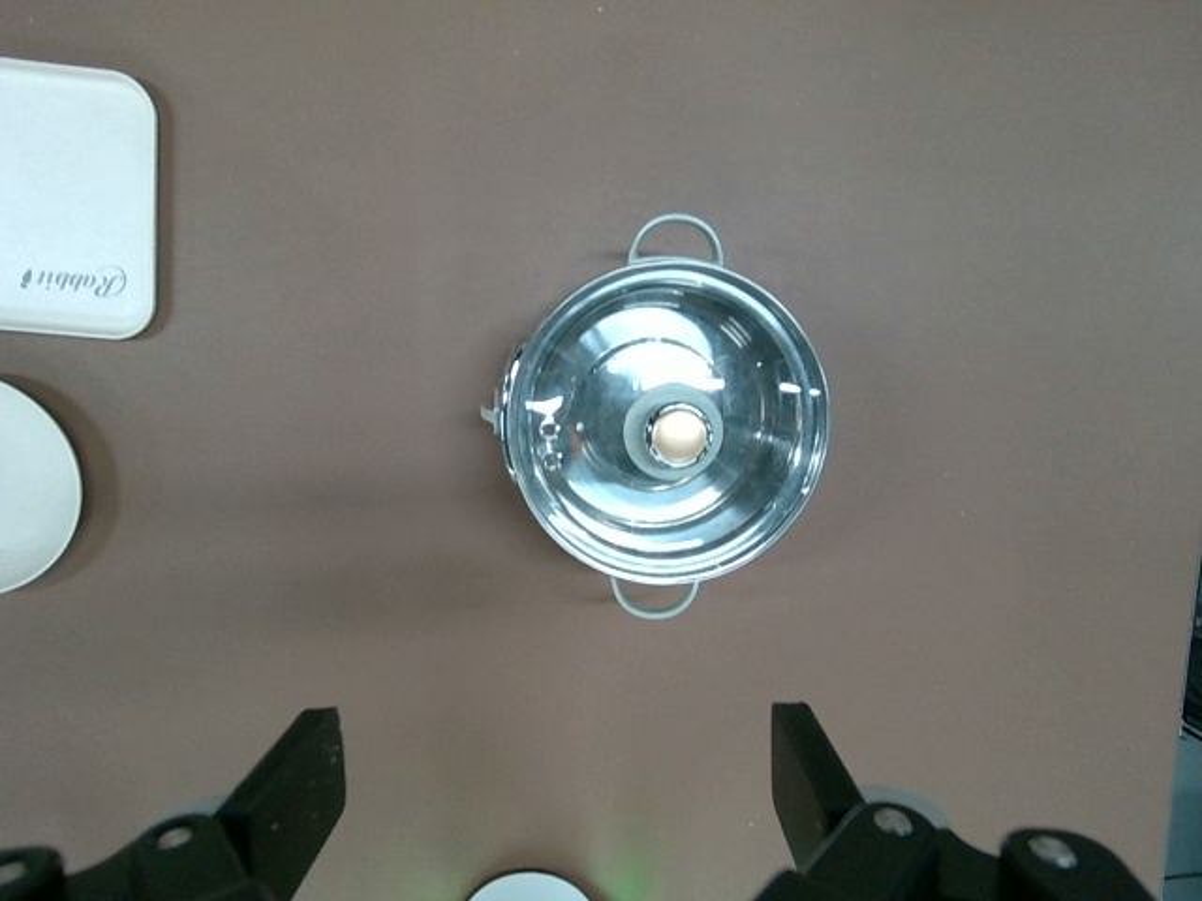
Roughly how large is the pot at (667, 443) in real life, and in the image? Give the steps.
Real span ≈ 24.6 cm
Opposite edges: (548, 533), (787, 311)
Span in pixels = √((787 − 548)² + (533 − 311)²) = 326 px
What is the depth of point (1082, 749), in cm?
74.0
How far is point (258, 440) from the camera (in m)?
0.66
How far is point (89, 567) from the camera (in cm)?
66.2
